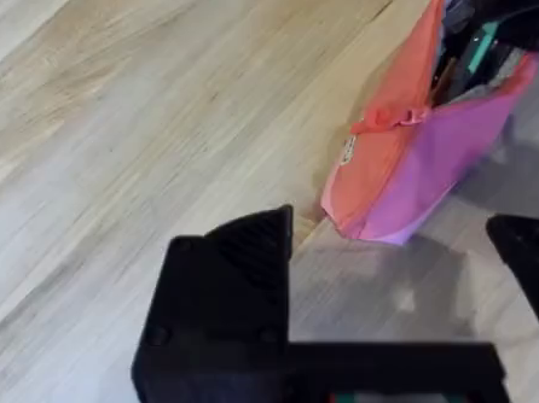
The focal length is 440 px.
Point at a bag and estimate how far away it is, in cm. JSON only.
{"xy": [415, 144], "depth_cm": 28.9}
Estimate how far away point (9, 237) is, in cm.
37.0
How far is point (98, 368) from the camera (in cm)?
34.4
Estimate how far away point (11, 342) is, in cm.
35.1
